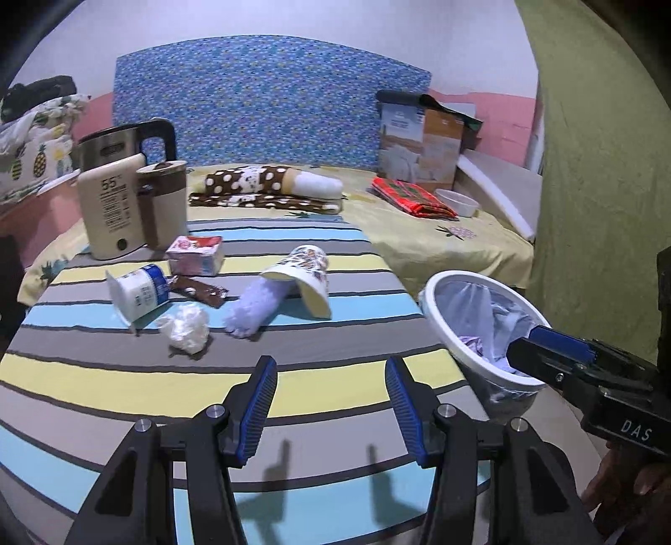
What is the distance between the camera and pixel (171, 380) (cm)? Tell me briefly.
In camera coordinates, pixel (171, 380) has a depth of 18.1 centimetres.
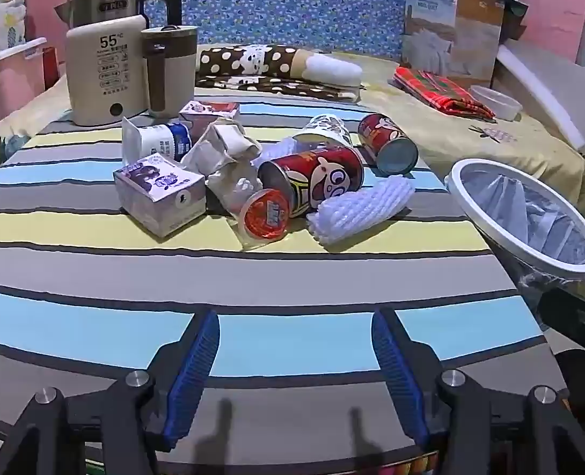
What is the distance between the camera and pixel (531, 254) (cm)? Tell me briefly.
In camera coordinates, pixel (531, 254) has a depth of 26.2 centimetres.
